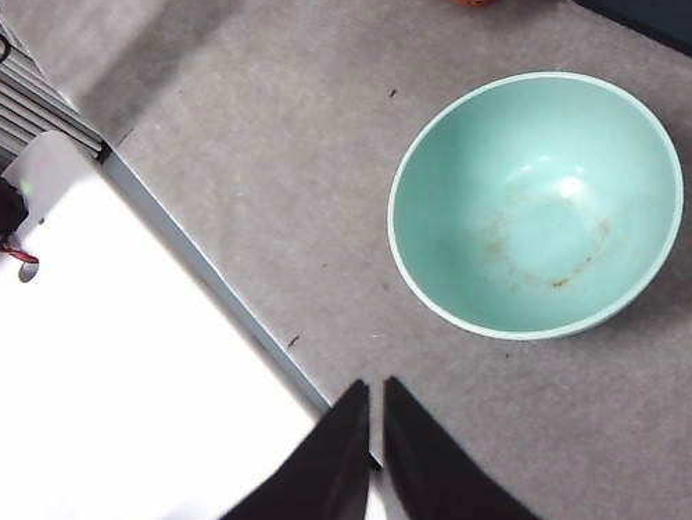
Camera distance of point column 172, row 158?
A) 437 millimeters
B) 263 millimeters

A

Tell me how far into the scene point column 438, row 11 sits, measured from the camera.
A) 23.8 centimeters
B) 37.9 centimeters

B

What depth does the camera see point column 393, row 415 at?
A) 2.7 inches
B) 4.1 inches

B

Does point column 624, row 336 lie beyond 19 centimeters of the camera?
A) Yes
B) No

A

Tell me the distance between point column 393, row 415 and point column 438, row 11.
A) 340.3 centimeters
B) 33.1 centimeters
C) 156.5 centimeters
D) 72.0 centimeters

B

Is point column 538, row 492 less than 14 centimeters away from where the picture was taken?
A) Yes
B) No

B

